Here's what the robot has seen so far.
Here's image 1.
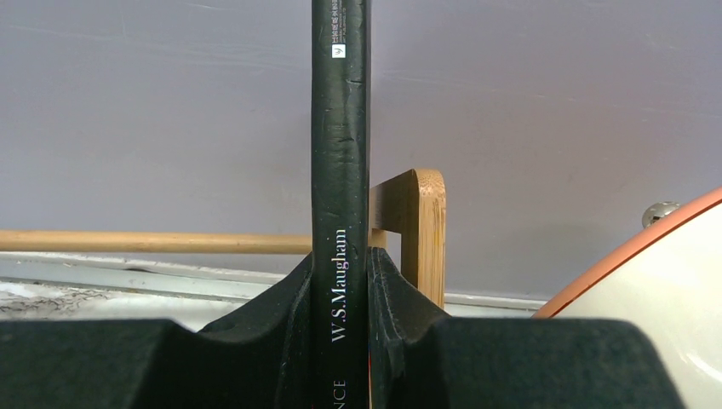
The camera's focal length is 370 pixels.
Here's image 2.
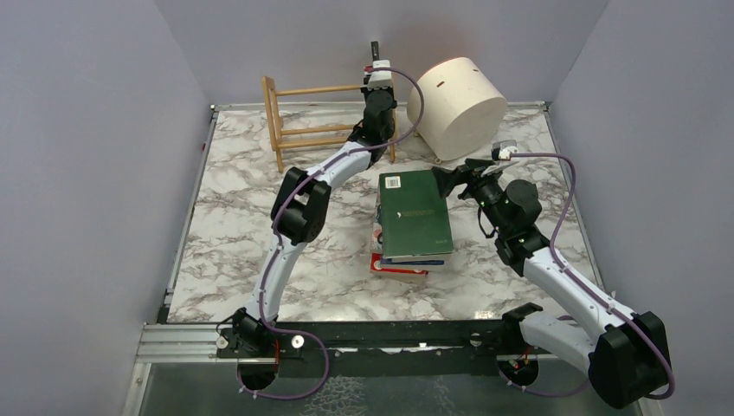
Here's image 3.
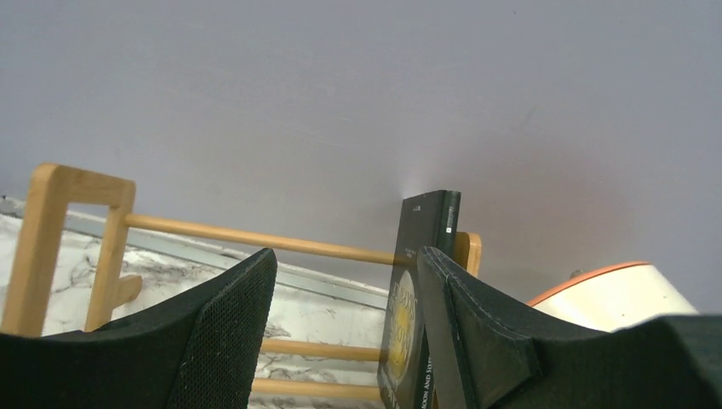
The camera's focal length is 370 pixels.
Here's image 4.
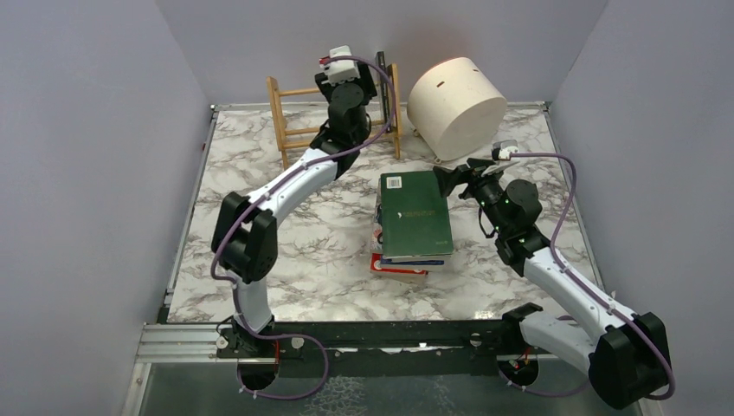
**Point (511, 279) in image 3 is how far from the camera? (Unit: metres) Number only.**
0.524

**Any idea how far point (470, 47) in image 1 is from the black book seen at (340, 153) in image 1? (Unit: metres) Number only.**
0.164

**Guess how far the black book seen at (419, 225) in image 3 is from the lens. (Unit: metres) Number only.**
0.355

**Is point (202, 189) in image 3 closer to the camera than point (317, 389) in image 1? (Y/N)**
N

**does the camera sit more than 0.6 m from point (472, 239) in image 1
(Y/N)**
N

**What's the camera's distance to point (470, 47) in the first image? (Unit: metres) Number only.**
0.230

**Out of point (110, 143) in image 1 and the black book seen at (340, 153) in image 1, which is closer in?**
black book seen at (340, 153) in image 1

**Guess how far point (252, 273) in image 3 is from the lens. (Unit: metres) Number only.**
0.117

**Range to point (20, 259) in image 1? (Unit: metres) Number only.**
0.377

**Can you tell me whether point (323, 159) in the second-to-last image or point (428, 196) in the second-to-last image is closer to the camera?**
point (428, 196) in the second-to-last image

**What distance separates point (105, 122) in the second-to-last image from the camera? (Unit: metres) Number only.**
0.425

